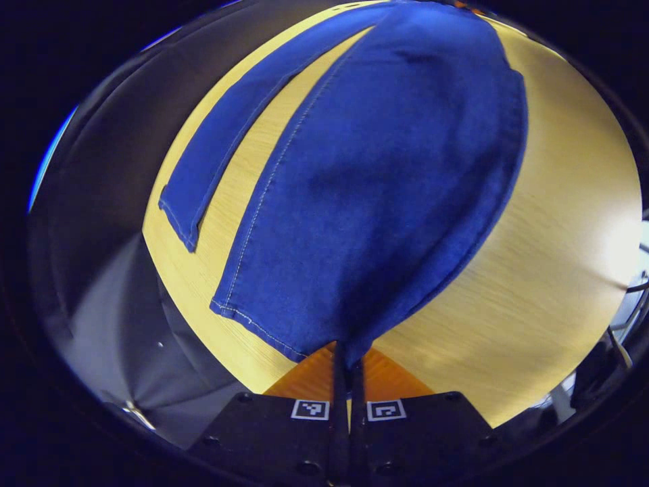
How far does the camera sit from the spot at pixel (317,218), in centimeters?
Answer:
14.4 centimetres
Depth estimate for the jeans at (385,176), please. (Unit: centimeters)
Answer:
12.3 centimetres
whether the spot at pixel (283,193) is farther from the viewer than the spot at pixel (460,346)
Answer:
Yes
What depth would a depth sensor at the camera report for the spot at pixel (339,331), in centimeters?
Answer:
13.3 centimetres
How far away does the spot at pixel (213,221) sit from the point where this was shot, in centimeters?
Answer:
21.6 centimetres
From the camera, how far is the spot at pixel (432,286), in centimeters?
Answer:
10.6 centimetres
